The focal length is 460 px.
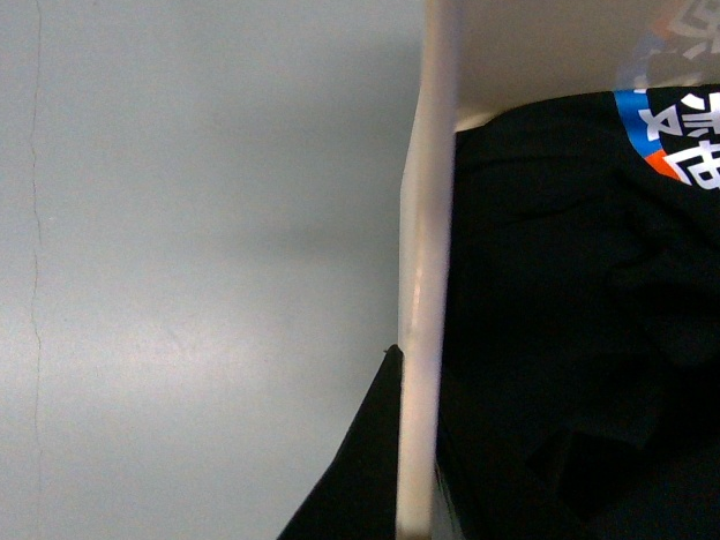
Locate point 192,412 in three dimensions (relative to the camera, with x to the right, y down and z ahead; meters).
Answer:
(-0.123, 0.104, 0.335)

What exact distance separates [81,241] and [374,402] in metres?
0.343

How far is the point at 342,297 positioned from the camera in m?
0.335

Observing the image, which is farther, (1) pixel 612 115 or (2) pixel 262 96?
(2) pixel 262 96

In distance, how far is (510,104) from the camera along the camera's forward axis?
0.805 ft

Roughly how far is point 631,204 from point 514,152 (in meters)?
0.068

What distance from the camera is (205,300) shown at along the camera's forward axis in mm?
338

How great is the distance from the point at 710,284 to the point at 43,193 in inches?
17.14

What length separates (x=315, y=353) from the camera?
13.17 inches

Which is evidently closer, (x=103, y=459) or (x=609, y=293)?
(x=609, y=293)

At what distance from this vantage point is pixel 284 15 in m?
0.345

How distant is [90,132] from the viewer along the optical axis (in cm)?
34.5

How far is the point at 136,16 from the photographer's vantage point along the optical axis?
348 mm

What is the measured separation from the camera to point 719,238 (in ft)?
0.755

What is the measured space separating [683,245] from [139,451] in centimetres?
37.4

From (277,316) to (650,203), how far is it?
9.58 inches

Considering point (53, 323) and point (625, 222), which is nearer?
point (625, 222)

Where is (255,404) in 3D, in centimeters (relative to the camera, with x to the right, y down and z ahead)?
(-7.6, 9.8, 33.4)

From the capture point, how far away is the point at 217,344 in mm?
336

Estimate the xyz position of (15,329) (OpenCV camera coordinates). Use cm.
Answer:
(-25.7, 4.4, 34.0)

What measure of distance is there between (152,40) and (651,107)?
0.338m
